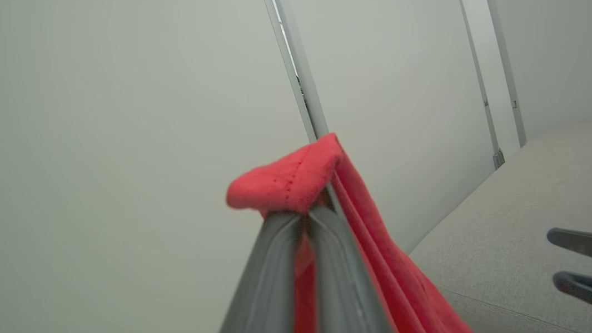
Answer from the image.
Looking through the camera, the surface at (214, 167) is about 24 inches away.
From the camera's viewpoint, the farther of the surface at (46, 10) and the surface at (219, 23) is the surface at (219, 23).
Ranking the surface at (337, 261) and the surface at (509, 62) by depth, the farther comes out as the surface at (509, 62).
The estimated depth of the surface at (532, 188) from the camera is 24 inches.
